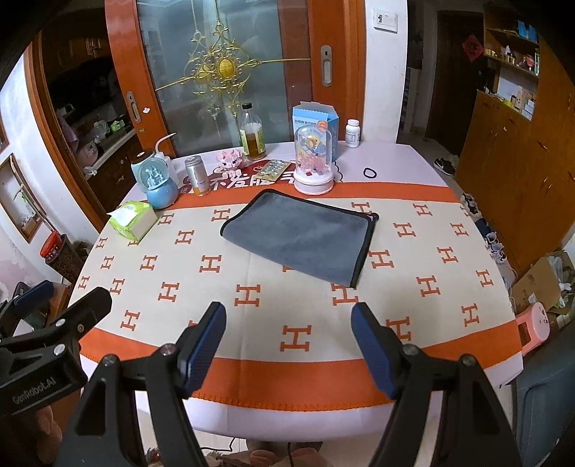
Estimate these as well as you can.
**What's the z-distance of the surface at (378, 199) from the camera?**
0.521 m.

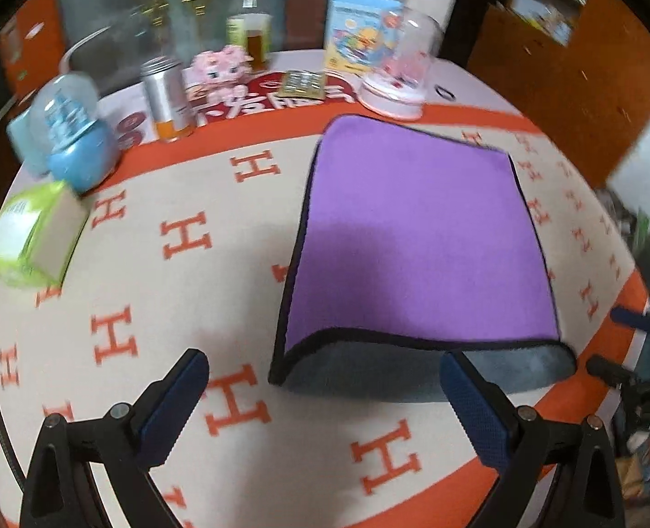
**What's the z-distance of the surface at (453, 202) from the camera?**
0.281 m.

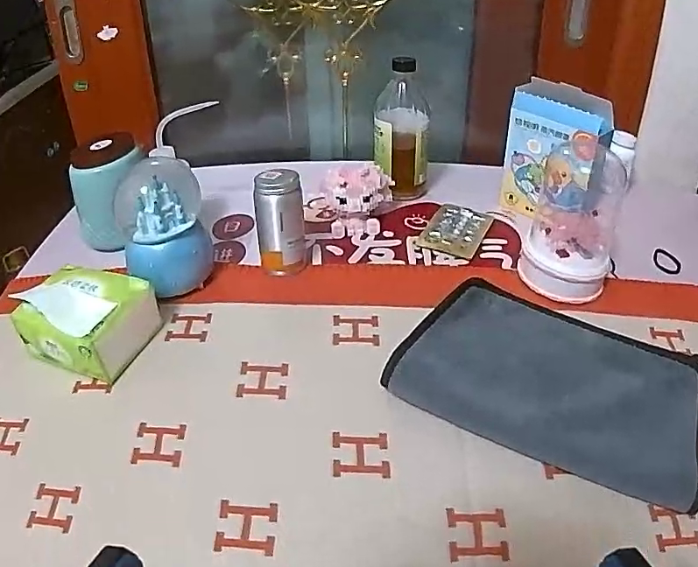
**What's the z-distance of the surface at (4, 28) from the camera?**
1.775 m.

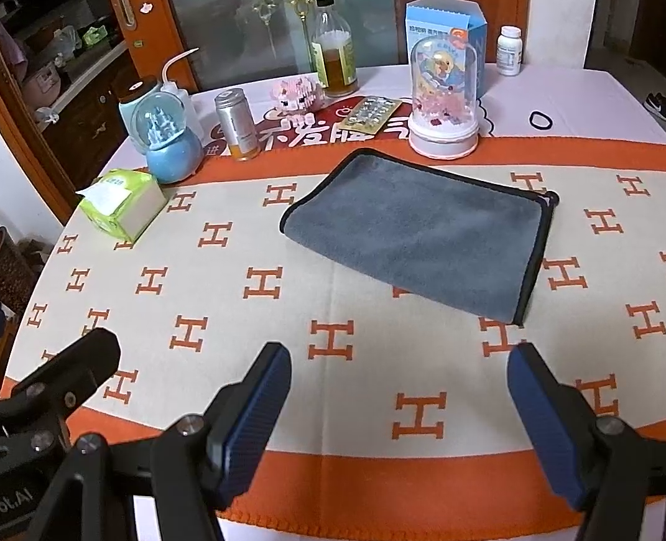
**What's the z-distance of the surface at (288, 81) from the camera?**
0.586 m.

